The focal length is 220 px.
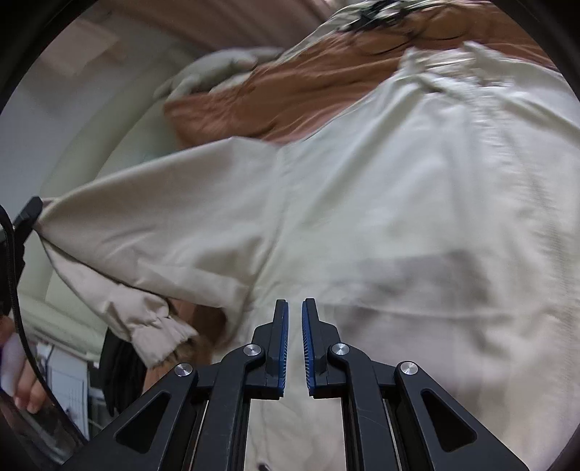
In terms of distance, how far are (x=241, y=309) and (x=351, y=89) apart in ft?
1.395

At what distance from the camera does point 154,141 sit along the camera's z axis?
2.767 feet

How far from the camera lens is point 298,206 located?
0.885 feet

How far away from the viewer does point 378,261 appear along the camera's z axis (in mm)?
173

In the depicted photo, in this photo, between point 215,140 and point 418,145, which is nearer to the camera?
point 418,145

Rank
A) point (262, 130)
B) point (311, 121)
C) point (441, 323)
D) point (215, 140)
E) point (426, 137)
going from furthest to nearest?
point (215, 140)
point (262, 130)
point (311, 121)
point (426, 137)
point (441, 323)

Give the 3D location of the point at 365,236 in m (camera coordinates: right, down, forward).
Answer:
(0.065, -0.012, 0.193)

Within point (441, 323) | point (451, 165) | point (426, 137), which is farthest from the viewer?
point (426, 137)

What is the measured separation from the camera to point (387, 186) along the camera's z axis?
20.1 centimetres

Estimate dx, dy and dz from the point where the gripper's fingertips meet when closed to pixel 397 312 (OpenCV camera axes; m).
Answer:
(0.074, 0.008, 0.014)

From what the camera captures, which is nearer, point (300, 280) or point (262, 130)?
point (300, 280)

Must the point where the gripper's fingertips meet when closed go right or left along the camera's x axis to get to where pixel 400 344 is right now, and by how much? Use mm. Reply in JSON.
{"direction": "right", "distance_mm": 72}

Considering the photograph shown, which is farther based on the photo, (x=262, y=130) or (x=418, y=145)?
(x=262, y=130)

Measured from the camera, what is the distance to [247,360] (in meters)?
0.070

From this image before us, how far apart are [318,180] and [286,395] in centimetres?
23.9

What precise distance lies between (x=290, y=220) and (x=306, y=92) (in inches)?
13.75

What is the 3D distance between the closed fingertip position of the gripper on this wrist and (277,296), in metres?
0.094

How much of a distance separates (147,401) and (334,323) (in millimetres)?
148

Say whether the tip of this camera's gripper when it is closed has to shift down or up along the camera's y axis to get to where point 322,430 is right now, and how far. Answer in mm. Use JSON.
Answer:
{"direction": "down", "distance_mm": 98}

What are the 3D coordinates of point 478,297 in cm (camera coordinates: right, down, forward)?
(12.5, 3.3, 11.0)

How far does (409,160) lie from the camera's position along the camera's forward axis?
0.193m

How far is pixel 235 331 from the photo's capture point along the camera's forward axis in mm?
231

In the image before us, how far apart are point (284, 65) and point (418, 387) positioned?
70.4 cm

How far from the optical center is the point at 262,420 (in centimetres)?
15.8

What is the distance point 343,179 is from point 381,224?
8.2 cm

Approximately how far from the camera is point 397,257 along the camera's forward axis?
0.164 m

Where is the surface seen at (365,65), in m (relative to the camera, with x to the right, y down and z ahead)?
(0.143, -0.362, 0.310)
